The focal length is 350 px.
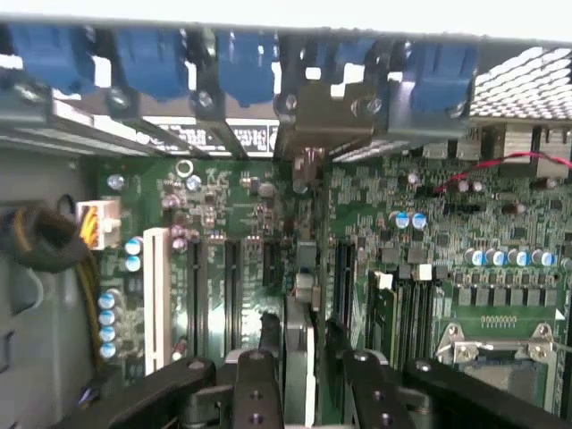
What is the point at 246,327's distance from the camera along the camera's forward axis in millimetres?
200

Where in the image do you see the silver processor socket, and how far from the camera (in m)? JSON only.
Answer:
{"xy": [497, 345], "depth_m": 0.205}

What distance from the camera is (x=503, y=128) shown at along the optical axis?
17.0cm

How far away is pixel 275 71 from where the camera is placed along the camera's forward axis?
0.080 metres

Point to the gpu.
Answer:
(305,268)

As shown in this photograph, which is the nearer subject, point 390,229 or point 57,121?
point 57,121

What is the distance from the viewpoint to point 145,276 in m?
0.183

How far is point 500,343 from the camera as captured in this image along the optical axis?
0.206m

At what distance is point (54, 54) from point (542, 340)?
0.264 metres

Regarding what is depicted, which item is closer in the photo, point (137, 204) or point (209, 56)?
point (209, 56)

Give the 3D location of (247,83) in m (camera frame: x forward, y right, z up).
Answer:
(0.074, -0.008, 0.029)

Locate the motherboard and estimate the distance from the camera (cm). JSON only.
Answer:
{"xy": [224, 205], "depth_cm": 19.4}

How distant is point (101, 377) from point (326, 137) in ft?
0.574

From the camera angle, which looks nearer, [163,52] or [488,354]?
[163,52]

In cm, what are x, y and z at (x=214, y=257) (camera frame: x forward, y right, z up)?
(19.6, -4.0, -2.2)

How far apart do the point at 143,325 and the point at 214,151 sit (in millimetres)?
106

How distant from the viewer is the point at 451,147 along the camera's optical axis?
7.19 inches

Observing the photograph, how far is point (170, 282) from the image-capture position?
19.4cm

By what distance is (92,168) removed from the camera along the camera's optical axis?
0.626 ft
